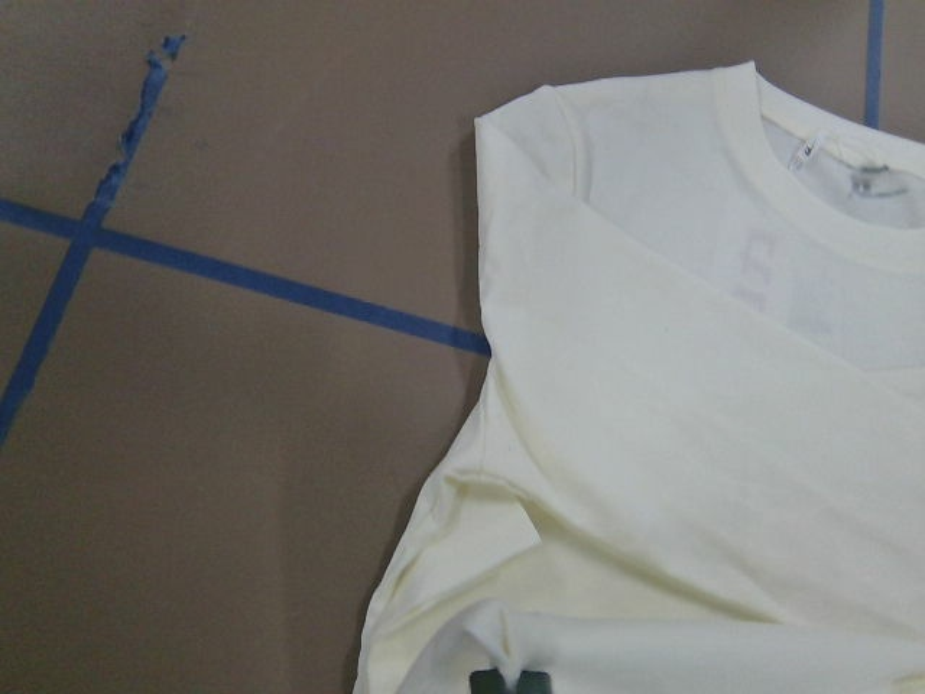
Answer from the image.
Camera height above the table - 313 millimeters
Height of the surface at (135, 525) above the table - 0 millimeters
